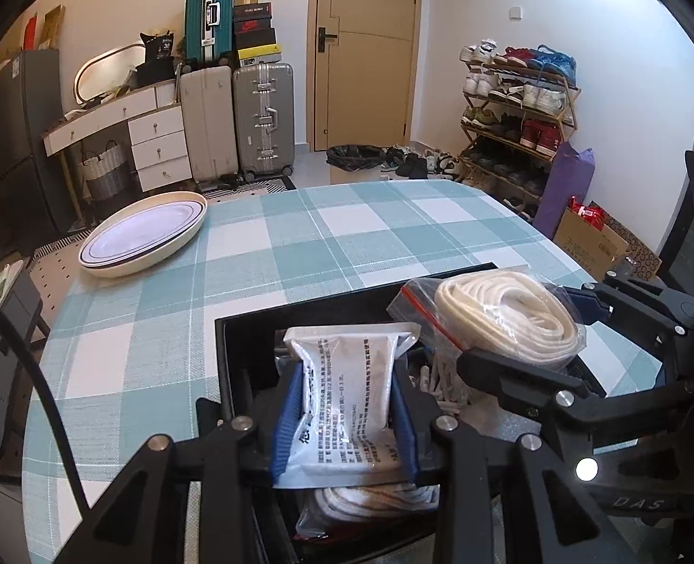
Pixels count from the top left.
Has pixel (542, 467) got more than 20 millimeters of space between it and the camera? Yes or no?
Yes
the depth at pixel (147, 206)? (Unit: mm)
355 millimeters
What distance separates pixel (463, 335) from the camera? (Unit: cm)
11.4 centimeters
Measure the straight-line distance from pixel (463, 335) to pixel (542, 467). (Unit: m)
0.068 meters
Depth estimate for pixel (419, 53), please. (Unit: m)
1.789 meters
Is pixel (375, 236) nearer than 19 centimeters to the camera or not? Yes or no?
No
